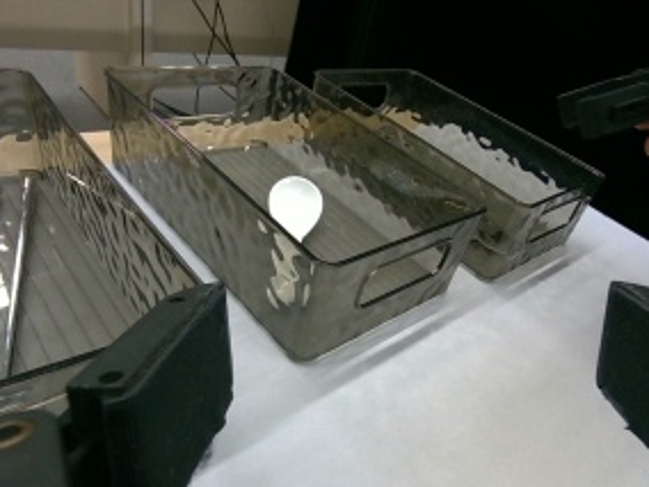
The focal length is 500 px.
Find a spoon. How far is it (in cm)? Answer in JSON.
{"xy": [293, 193], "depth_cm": 39.6}
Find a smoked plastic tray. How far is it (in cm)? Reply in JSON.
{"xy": [220, 129], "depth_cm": 45.7}
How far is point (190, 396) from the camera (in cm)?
8.3
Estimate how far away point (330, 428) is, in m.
0.263
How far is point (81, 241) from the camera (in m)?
0.319
